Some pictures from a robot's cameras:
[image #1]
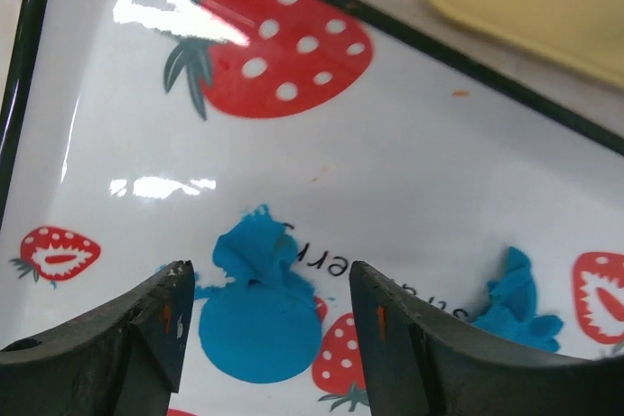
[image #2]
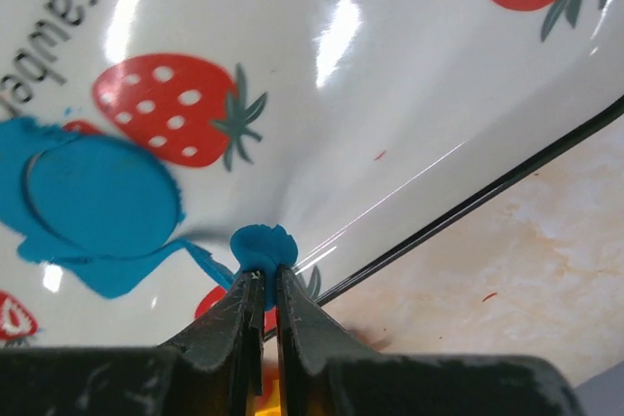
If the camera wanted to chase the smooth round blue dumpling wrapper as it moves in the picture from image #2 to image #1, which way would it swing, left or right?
right
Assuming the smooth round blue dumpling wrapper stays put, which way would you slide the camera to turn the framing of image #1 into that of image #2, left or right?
right
